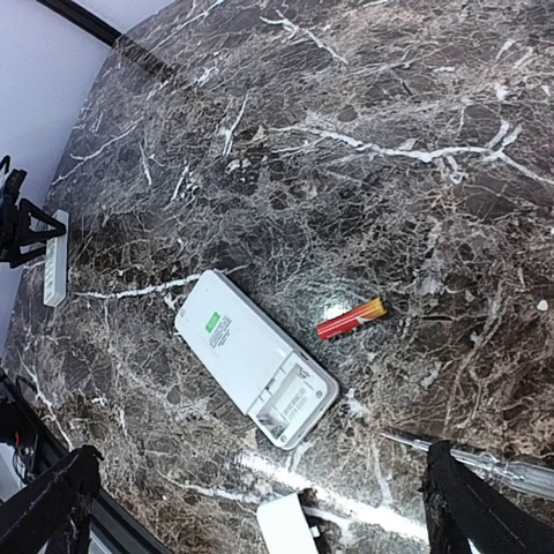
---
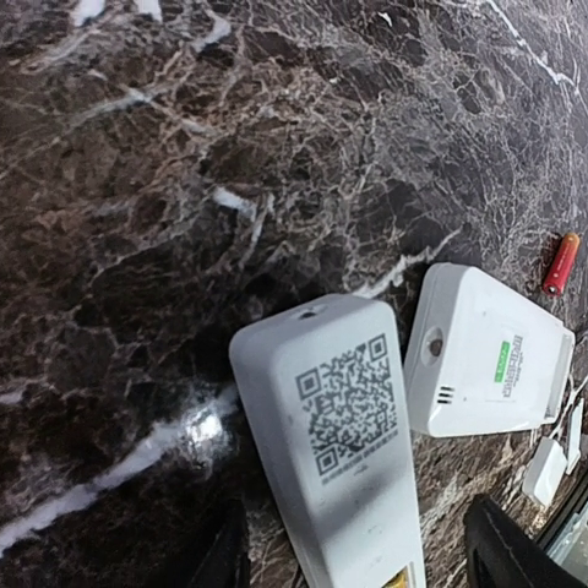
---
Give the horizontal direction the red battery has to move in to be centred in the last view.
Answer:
Left
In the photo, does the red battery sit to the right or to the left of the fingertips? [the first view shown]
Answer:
Right
